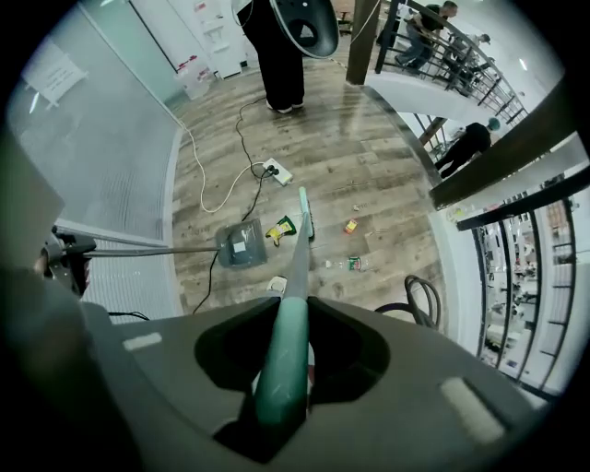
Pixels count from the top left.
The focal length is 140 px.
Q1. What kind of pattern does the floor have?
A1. It has a wood-grain plank pattern in greyish-brown tones.

Q2. Need the closer of the spot at x=320, y=199 and the spot at x=179, y=182 to the camera. Answer in a sentence.
A2. The spot at x=320, y=199 is nearer.

Q3. Answer this for the image: the spot at x=383, y=206 closer to the camera than the spot at x=188, y=146? (yes/no)
A3. Yes

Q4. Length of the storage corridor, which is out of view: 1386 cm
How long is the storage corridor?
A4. The storage corridor is 1386 cm long.

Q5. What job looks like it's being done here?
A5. Litter on the floor appears to be getting swept up into a dustpan.

Q6. Checking: how far is the spot at x=362, y=203 from my camera right now in inches? Tell me briefly.
A6. Close to 30.7 in.

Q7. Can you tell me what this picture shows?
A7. It is a fisheye view from above of a gripper holding a green and grey pole over a wood-look floor with scattered litter, a dustpan, a power strip with cables, and people and railings in the background.

Q8. In terms of distance from the camera, does the point at x=350, y=264 exceed the dustpan at x=242, y=244? (yes/no)
A8. No

